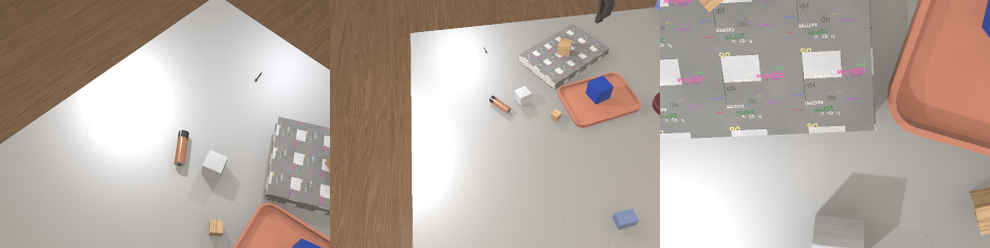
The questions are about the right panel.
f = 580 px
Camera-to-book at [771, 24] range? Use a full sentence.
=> In this image, the depth of the book at [771, 24] is roughly 35.5 cm.
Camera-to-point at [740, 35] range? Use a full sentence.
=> The depth of the point at [740, 35] is 35.9 cm.
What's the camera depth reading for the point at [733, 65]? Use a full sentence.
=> In this image, the depth of the point at [733, 65] is roughly 36.7 cm.
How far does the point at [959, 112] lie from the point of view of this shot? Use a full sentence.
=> The distance between the lens and the point at [959, 112] is 39.9 cm.
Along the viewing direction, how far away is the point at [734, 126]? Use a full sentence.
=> The point at [734, 126] lies at roughly 38.6 cm from the camera.
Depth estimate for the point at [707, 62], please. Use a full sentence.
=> The point at [707, 62] appears at a camera distance of 36.8 cm.
